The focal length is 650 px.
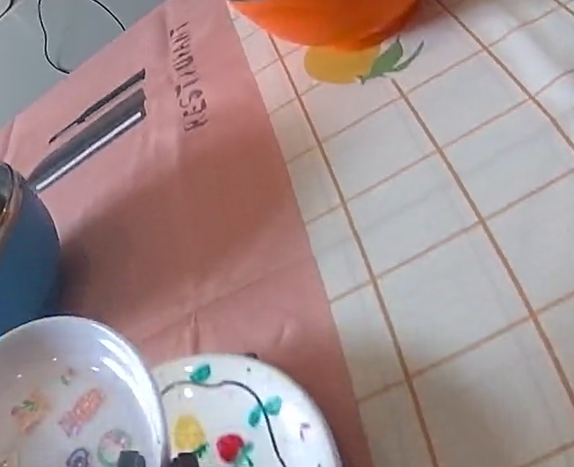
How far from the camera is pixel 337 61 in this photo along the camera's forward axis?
35.0 centimetres

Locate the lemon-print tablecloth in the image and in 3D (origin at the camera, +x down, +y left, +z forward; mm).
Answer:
(566, 248), at (3, -96, 212)

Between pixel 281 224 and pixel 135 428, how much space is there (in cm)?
15.5

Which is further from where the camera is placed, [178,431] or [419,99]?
[419,99]

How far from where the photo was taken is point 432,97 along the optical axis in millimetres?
293

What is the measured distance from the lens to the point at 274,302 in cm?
26.5

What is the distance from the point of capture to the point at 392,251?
25.1 cm

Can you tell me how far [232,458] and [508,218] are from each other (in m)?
0.13

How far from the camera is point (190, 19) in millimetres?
494

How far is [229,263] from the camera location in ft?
0.96

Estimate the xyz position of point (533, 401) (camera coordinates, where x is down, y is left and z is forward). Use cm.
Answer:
(4.8, -7.7, 18.7)

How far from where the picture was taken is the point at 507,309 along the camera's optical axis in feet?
0.69

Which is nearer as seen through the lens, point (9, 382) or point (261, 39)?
point (9, 382)

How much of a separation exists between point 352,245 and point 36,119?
0.39m

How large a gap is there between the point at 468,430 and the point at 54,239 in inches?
9.28

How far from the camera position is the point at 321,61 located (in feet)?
1.17

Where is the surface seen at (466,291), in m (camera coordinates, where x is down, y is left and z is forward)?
(0.019, -0.063, 0.223)

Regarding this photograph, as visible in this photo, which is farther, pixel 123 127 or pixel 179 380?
pixel 123 127

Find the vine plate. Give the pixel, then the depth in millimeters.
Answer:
(258,424), 210 millimeters
